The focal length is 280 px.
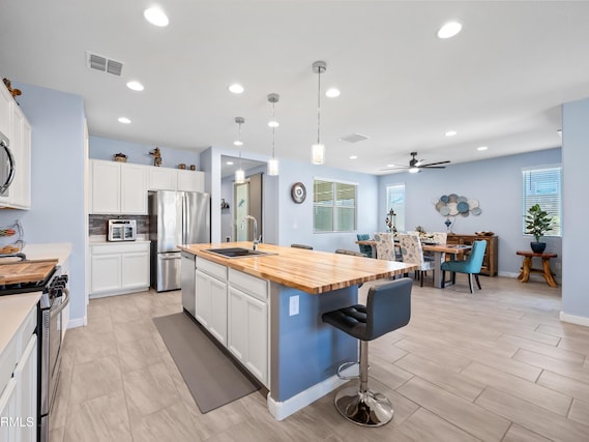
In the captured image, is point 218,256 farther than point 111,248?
No

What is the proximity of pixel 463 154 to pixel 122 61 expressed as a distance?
6.14m

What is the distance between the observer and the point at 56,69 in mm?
2537

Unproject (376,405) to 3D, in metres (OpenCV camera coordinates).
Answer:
(0.54, 1.21, 1.82)

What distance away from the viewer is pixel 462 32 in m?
2.06

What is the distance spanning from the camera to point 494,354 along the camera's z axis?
101 inches

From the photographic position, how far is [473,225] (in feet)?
21.6

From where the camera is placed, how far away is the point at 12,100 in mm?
2335

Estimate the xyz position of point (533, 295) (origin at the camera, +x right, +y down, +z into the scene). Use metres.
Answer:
(3.90, 1.22, 4.56)

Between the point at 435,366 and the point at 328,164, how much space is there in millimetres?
5149

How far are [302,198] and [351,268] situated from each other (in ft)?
15.1

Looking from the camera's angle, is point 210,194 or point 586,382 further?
point 210,194

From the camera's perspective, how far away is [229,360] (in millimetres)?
2393

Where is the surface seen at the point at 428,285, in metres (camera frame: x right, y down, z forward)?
(2.53, 1.22, 5.27)

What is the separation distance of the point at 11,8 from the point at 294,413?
10.7 feet

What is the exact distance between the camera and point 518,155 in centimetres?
594

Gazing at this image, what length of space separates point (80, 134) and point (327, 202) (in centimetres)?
539

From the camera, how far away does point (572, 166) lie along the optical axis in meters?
3.28

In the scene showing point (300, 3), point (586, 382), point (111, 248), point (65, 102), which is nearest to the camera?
point (300, 3)

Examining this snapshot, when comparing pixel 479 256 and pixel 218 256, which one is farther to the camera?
pixel 479 256

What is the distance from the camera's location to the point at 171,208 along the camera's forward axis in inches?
183

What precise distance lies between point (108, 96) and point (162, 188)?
1971 mm

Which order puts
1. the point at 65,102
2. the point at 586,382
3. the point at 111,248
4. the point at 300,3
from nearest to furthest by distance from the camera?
the point at 300,3, the point at 586,382, the point at 65,102, the point at 111,248
